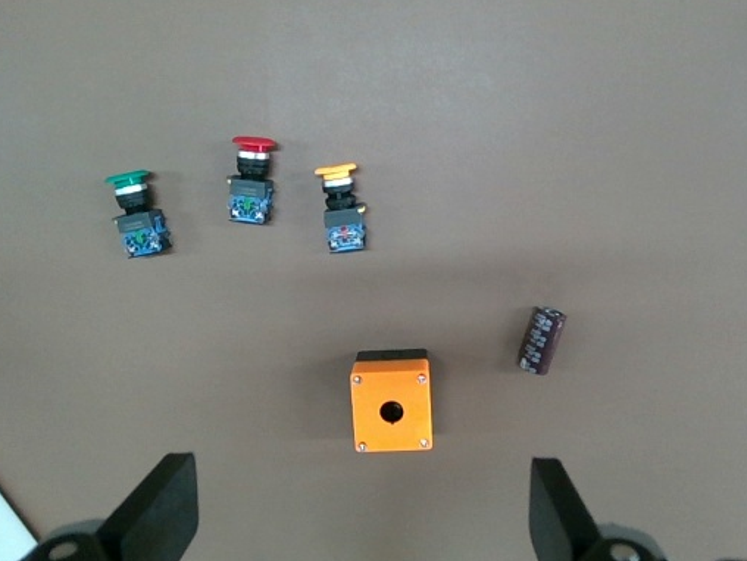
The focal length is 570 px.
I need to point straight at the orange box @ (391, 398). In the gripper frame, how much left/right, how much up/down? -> It's 0.001 m right and 0.103 m down in the gripper's frame.
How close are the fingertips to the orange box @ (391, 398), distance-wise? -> Estimated at 0.360 m.
